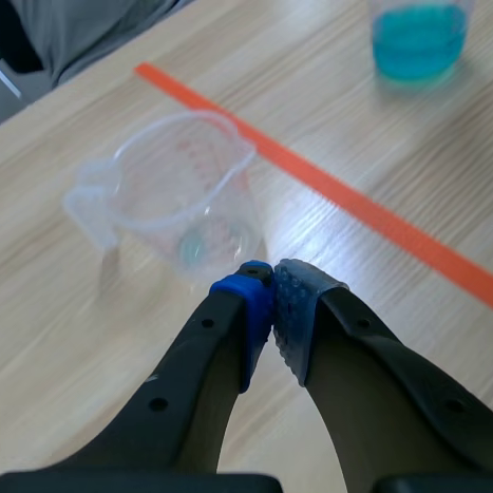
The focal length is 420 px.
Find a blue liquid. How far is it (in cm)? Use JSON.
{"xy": [419, 39], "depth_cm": 33.2}
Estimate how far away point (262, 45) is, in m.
0.455
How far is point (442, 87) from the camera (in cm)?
35.5
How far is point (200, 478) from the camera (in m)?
0.042
